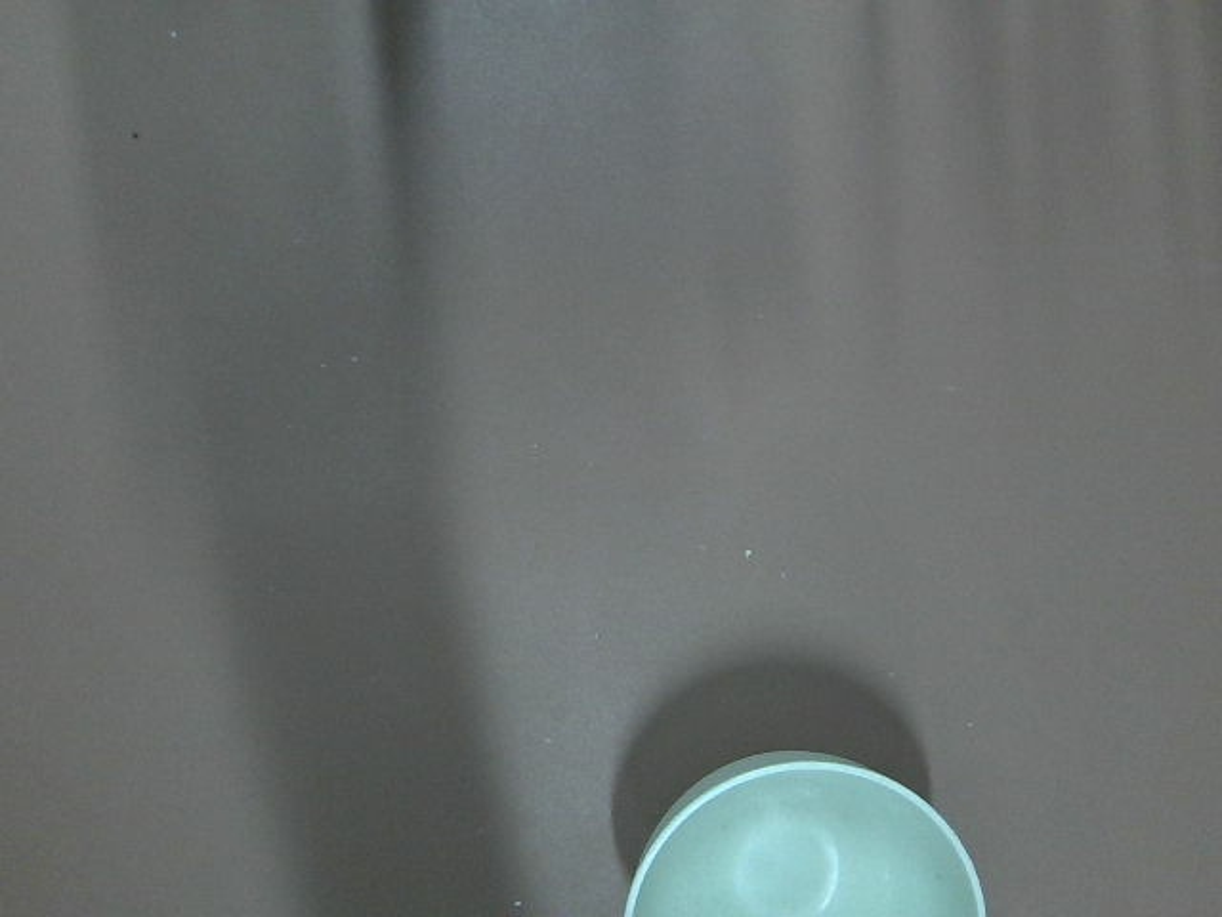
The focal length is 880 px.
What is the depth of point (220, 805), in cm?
36.7
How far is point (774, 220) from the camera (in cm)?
36.7
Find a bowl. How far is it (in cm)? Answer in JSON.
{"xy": [787, 831], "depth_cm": 36.9}
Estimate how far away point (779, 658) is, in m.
0.375
